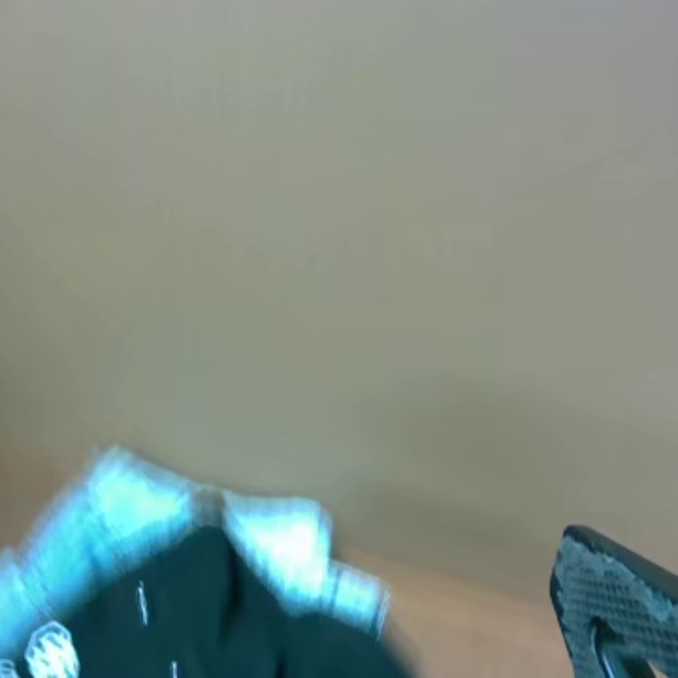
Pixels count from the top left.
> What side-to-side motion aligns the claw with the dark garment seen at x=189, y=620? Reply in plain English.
1.5 inches to the left to line up with the dark garment.
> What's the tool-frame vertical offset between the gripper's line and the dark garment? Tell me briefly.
8.1 inches down relative to the gripper axis.
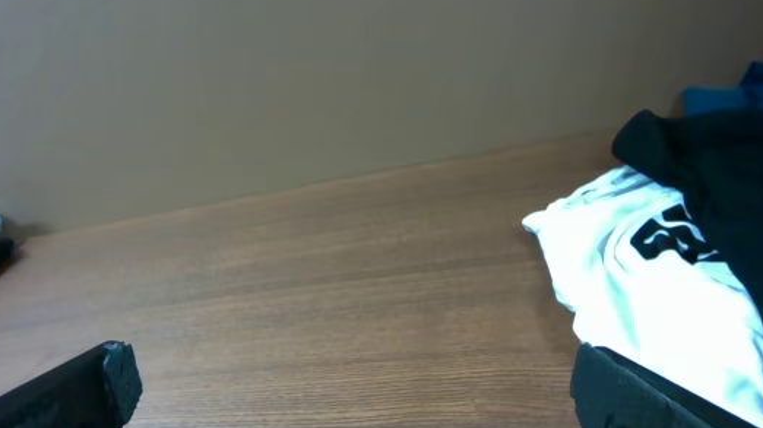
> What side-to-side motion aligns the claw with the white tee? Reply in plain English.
7.7 inches to the right to line up with the white tee.
